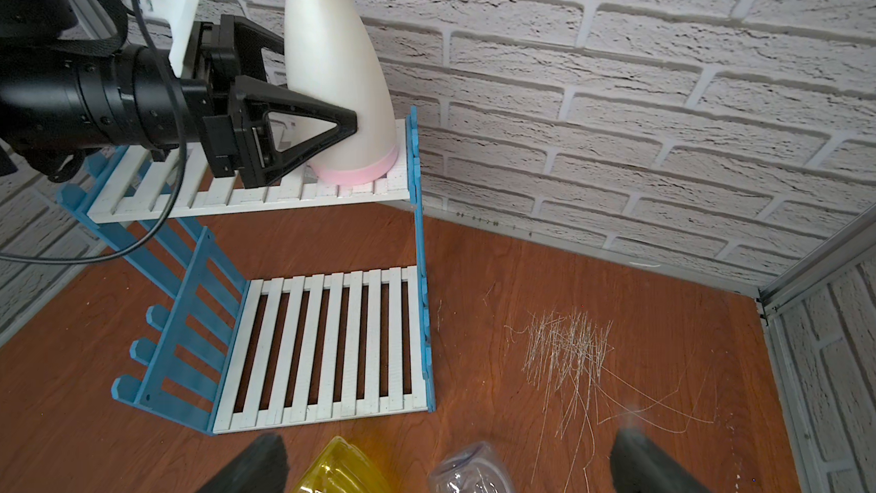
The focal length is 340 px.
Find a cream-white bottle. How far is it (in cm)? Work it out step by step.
Pixel: (334, 72)
Edge pixels: (286, 78), (375, 54)
Size in pixels = √((375 - 286)² + (78 - 54)²) = 92 px
Real size ≈ 6.8 cm
Depth = focal length × real size / size in pixels = 340 × 6.8 / 92 = 25.1 cm
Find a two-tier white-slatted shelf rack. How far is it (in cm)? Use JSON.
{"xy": [232, 315], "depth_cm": 52.2}
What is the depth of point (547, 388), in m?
0.494
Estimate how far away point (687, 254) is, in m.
0.599
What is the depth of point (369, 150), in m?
0.295
